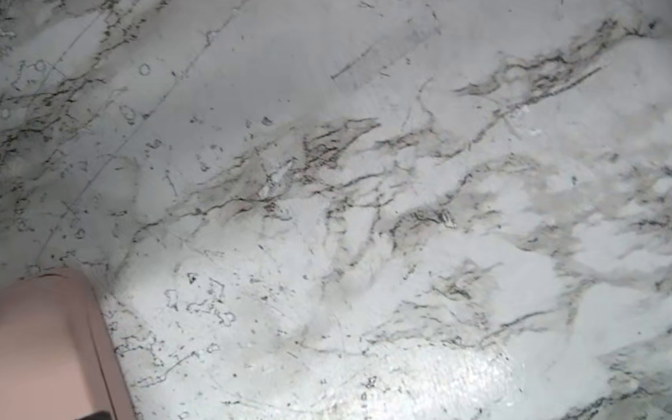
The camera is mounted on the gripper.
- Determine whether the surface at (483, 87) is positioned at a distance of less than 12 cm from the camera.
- no
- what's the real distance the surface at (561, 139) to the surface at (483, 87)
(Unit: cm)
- Roughly 4.5 cm in a straight line.
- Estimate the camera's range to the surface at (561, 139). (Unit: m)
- That's 0.250 m.
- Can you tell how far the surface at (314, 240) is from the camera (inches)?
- 10.5 in or so.
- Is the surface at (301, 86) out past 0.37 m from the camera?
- no
